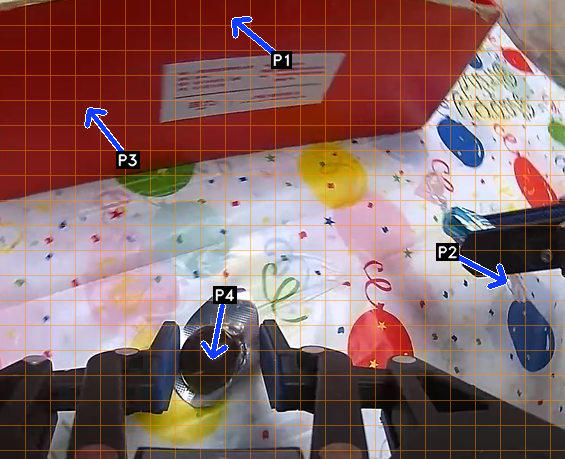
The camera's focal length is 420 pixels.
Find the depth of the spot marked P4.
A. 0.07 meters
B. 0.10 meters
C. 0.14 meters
C

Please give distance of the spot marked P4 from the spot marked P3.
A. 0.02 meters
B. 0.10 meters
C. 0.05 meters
B

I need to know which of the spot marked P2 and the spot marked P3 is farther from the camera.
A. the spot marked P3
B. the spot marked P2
B

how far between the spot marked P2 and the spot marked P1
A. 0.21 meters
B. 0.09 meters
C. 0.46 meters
A

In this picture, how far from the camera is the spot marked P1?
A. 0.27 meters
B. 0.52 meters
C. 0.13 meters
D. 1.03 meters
C

